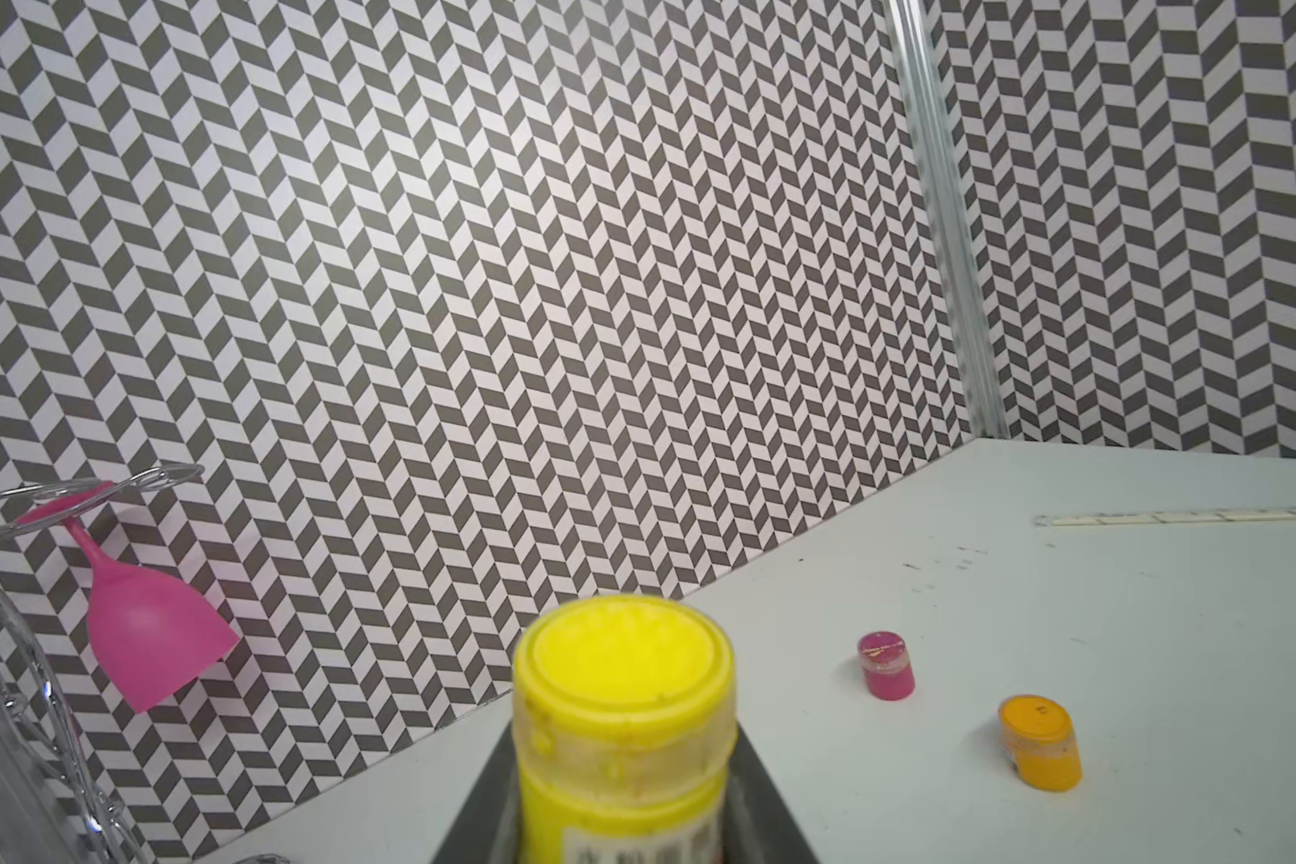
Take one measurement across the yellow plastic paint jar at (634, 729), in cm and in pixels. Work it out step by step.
True span ≈ 3.0 cm
Edges: (513, 729), (736, 729)
Apparent span = 736 − 513 = 223 px
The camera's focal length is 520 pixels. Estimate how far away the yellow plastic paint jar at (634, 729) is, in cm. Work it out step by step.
Distance from the camera = focal length × true span ÷ apparent span = 520 × 3.0 ÷ 223 = 7.0 cm
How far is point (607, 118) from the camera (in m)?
0.572
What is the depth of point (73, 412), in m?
0.450
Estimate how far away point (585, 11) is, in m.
0.552
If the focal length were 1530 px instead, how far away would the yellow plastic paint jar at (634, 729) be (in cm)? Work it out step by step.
Distance from the camera = focal length × true span ÷ apparent span = 1530 × 3.0 ÷ 223 = 20.6 cm
